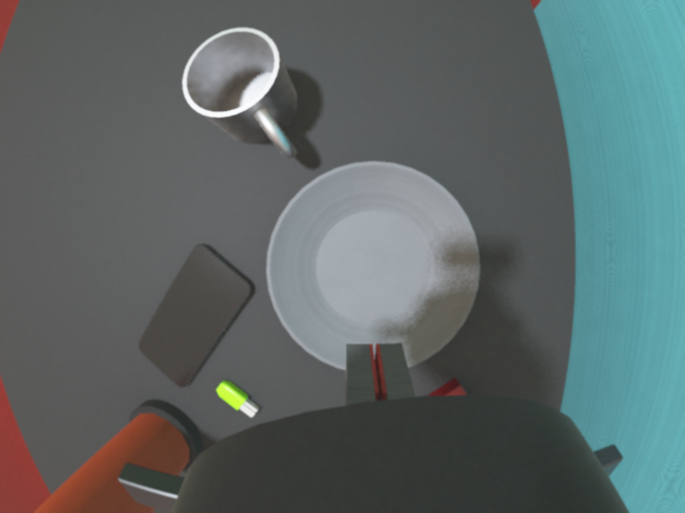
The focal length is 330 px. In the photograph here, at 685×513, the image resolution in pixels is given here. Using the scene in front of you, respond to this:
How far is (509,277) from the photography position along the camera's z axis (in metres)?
0.274

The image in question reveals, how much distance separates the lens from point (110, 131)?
279mm

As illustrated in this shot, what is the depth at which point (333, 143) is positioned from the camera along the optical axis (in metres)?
0.272

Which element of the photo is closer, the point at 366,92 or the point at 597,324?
the point at 366,92

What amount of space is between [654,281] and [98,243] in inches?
32.19

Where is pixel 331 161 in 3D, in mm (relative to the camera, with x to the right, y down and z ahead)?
(-9, -82, 273)

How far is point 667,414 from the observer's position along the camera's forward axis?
31.6 cm

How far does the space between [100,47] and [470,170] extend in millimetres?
454

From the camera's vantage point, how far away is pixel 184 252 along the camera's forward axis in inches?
11.19

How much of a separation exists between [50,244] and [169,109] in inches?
9.00

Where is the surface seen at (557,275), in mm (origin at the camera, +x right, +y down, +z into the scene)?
(209, 18, 272)

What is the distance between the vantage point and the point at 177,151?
0.910 feet

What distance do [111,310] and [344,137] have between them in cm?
30.0

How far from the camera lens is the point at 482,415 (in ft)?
0.110

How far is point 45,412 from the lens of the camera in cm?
31.5

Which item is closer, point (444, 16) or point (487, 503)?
point (487, 503)

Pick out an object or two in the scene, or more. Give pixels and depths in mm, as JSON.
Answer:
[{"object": "plug", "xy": [237, 398], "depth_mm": 281}, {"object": "plate", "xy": [373, 263], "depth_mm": 274}, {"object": "mug", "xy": [238, 82], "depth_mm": 266}, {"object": "phone", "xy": [194, 314], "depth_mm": 280}]

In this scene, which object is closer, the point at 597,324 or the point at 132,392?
the point at 132,392
